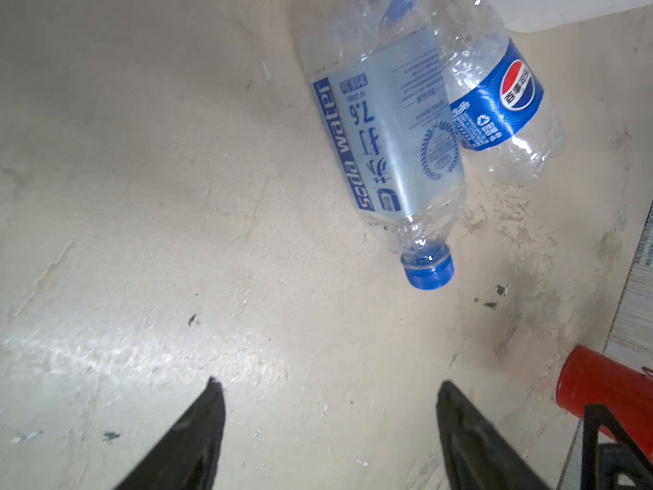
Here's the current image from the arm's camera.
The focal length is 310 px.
How far apart are the fingertips and the blue Pepsi label @ 497,97, in meters? Tell me briefly.
Answer: The blue Pepsi label @ 497,97 sits 0.177 m from the gripper's fingertips.
